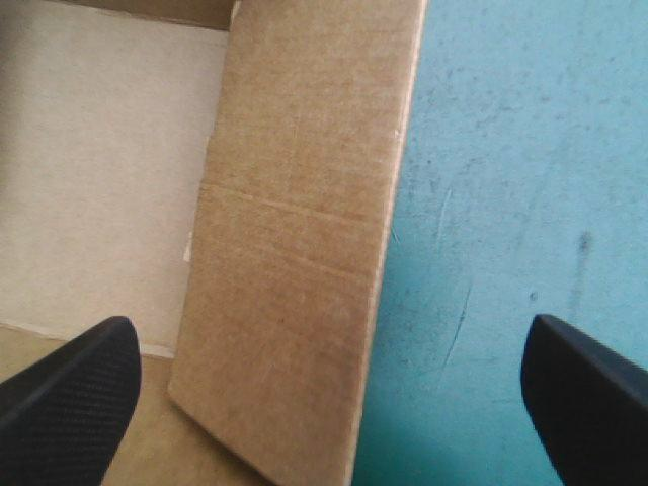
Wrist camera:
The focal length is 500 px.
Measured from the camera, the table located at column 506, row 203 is 10 inches away.
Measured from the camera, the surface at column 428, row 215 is 10 inches away.
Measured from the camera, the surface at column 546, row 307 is 10 inches away.
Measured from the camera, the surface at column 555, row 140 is 10 inches away.
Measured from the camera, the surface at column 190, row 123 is 11 inches away.
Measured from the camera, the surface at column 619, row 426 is 3 inches away.
